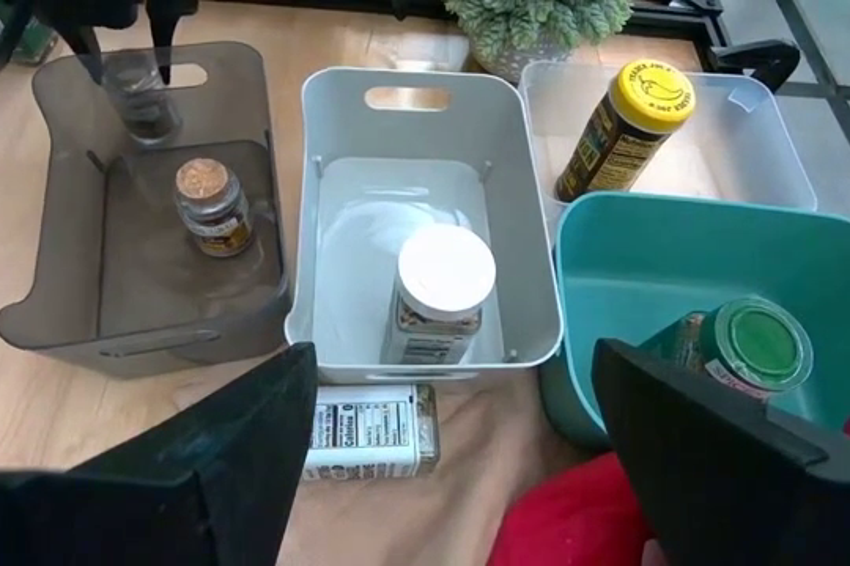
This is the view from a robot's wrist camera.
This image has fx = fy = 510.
Which is closer to the end-of-arm tool, the green-lid jar at (751, 349) or the white-lid jar at (441, 296)? the white-lid jar
Sideways and up-down adjustment to point the claw at the red cloth at (576, 519)? I need it in mm. 79 mm to the right, 149 mm down
I want to know how far the yellow-lid jar at (622, 128) is from the camera. I need it in mm. 310 mm
For alignment with the yellow-lid jar at (622, 128), how much vertical motion in the tool frame does the gripper need? I need it in mm. 36 mm up
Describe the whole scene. Several plastic bins in smoky grey, light grey, clear and teal sit on a light wood-look surface, with jars of different lid types in them. Another labelled container lies on its side in front of the light grey bin, and a leafy plant stands at the back. Dark gripper fingers reach in from the bottom of the view, near some red fabric.
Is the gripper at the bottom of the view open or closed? The gripper is open, with a wide gap between its two dark fingers.
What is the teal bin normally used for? It is normally used for storing and organizing small items.
